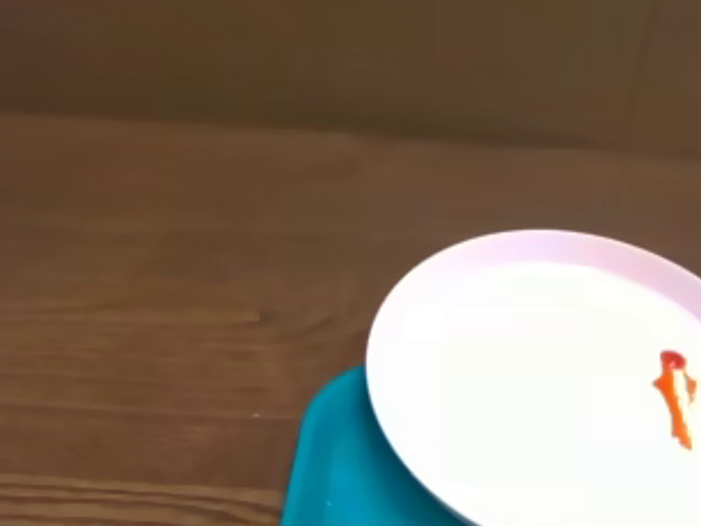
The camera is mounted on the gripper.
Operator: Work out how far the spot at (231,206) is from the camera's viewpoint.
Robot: It's about 49.8 cm away.
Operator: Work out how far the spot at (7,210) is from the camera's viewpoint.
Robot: It's about 49.7 cm away.
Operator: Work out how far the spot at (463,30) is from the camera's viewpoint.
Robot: It's about 55.6 cm away.
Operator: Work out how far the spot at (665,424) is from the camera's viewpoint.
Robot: It's about 30.8 cm away.
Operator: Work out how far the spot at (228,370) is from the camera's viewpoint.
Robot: It's about 36.5 cm away.
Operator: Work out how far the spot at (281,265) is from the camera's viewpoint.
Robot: It's about 44.1 cm away.
